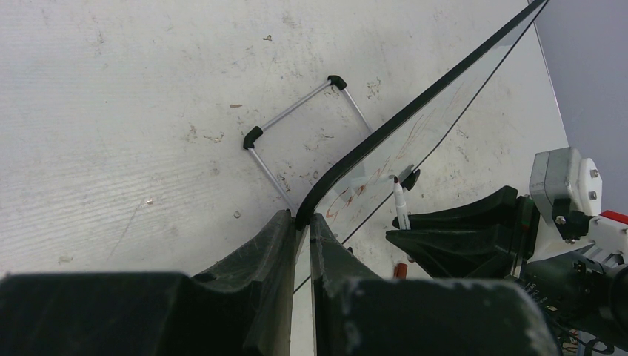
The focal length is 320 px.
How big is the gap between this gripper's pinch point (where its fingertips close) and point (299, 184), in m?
0.20

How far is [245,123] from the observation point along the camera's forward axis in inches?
12.91

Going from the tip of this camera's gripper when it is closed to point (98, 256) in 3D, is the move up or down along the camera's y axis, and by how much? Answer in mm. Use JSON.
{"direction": "down", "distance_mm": 41}

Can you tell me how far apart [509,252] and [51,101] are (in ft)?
1.21

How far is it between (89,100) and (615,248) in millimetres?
378

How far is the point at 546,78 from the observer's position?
68.1cm

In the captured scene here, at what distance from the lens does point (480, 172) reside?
20.26 inches

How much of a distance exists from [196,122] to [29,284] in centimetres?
28.9

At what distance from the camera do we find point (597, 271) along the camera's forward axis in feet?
0.80

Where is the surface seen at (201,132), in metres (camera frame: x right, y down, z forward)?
(-0.105, -0.047, 0.304)

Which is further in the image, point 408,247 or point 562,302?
point 408,247

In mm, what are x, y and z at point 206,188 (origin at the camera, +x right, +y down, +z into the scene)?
(-98, 6, 299)

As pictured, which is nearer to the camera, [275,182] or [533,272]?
[533,272]

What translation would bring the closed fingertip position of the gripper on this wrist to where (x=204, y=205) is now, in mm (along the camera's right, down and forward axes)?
(-94, 4, 146)

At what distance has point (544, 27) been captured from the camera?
29.08 inches

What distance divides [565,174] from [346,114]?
0.24 m

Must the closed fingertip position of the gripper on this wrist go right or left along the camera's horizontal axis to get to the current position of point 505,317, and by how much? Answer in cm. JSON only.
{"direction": "right", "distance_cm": 2.4}

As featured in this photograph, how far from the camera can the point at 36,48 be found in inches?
9.83

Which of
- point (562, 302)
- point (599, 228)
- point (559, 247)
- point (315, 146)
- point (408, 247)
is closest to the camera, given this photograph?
point (599, 228)

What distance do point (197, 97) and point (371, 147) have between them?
0.23 metres

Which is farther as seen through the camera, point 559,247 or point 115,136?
point 115,136

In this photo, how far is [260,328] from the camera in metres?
0.07

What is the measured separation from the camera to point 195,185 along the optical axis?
295 millimetres

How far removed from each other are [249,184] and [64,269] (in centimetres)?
16.1

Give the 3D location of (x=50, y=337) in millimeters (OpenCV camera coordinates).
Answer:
(-25, 15, 30)

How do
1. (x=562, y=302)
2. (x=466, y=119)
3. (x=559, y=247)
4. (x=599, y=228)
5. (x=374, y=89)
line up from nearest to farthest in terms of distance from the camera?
(x=599, y=228) < (x=559, y=247) < (x=562, y=302) < (x=374, y=89) < (x=466, y=119)

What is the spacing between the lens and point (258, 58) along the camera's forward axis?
0.35 m
